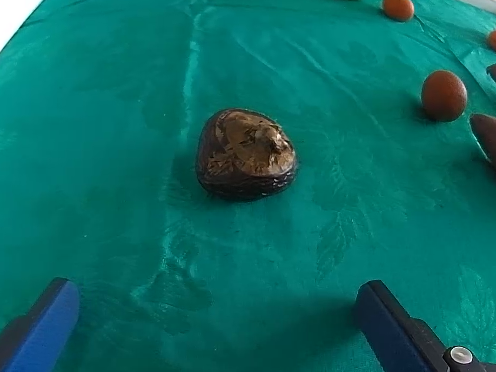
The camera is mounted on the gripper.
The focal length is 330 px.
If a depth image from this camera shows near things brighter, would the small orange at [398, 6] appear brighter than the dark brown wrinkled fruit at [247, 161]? no
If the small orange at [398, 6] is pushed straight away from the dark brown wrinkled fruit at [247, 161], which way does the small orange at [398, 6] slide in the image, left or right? right
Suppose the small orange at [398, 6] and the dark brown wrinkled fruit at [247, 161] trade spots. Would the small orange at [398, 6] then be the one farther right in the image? no
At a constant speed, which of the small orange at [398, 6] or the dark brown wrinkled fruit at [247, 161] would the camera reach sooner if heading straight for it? the dark brown wrinkled fruit
